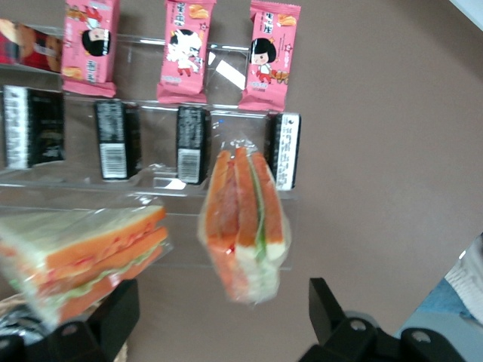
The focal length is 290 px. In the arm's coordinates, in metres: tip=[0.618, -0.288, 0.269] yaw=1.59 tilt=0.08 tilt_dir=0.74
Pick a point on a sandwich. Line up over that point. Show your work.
Sandwich: at (68, 258)
Going straight down, the gripper lands at: (226, 260)
Gap right in the image ≈ -0.099 m
Gap up in the image ≈ 0.003 m
Image right, in the arm's axes = (cos(yaw), sin(yaw)) = (cos(1.59), sin(1.59)) = (-0.019, 1.000)
Image up, in the arm's axes = (-sin(yaw), cos(yaw)) = (-1.000, -0.019)
Move = gap right × image right + gap up × image up = -0.099 × (-0.019, 1.000) + 0.003 × (-1.000, -0.019) = (-0.001, -0.099) m
New position = tip + move = (0.618, -0.288) + (-0.001, -0.099) = (0.617, -0.387) m
Length of the move = √((-0.001)² + (-0.099)²) = 0.099 m
Lined up already (within 0.02 m)? 0.099 ≥ 0.02, so no
